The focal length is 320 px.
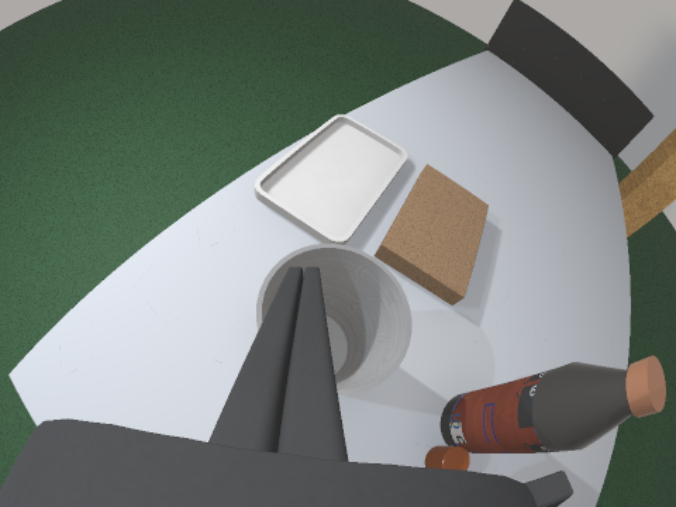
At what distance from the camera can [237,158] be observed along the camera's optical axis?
1111 mm

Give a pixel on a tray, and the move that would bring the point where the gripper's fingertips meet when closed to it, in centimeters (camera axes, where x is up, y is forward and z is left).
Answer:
(331, 179), offset (9.1, 22.0, -0.5)

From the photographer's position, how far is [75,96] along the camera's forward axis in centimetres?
107.9

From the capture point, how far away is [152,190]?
950mm

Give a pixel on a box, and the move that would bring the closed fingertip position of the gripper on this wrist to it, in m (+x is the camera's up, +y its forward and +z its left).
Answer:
(435, 235), offset (0.029, 0.192, -0.109)

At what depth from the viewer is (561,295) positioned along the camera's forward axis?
0.349 m

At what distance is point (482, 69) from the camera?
0.702 m

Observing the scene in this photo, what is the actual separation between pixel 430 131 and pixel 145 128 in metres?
1.184

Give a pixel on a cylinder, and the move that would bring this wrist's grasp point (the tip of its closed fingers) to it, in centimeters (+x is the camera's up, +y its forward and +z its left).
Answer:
[448,458], offset (-14.2, 8.2, -9.5)

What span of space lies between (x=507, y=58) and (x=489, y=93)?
44.3 centimetres

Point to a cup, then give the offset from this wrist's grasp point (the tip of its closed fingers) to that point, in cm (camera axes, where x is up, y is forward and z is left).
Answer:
(352, 311), offset (-3.2, 12.1, -2.3)

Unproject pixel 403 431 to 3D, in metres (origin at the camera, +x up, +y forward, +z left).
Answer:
(-0.144, 0.224, -0.053)

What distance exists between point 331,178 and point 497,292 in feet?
0.731

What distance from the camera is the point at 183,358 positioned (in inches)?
8.27

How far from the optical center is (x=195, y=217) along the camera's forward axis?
270mm

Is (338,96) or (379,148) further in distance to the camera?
(338,96)

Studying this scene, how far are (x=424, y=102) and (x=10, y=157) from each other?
1672 millimetres

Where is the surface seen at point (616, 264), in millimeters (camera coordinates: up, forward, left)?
(-20, 440, -532)

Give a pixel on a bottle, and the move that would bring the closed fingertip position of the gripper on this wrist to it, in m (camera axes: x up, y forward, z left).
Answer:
[554, 409], offset (-0.073, 0.019, -0.130)

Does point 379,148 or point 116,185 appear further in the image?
point 116,185

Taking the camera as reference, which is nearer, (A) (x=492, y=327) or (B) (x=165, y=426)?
(B) (x=165, y=426)

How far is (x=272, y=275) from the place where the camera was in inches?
6.79
